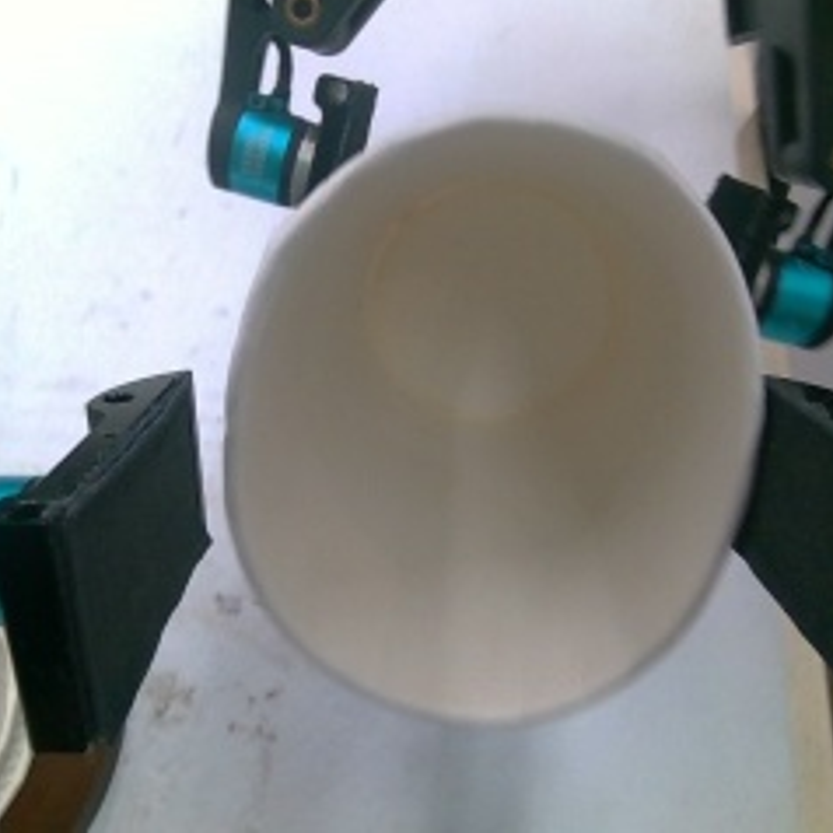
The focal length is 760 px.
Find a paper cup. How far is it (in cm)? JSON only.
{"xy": [495, 414], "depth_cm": 13.5}
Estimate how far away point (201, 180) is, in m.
0.32
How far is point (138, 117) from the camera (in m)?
0.34
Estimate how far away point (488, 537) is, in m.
0.12
